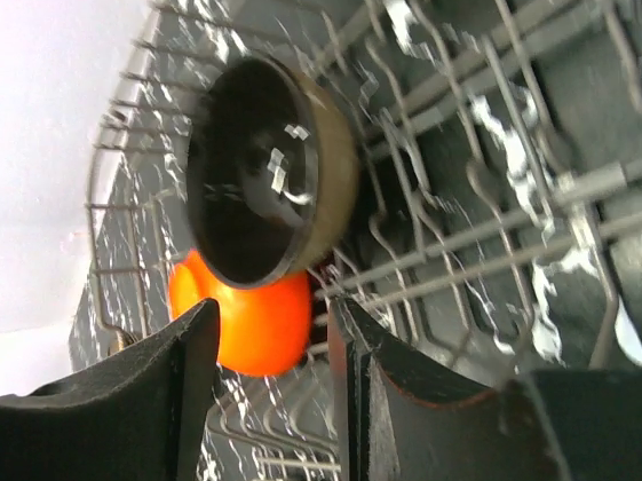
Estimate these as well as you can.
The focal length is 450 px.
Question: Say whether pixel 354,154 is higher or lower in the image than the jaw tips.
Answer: In the image, pixel 354,154 appears higher than the jaw tips.

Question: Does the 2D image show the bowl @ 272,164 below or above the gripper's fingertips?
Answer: In the 2D image, the bowl @ 272,164 is above the gripper's fingertips.

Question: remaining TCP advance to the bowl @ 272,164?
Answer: Estimated 11.2 cm.

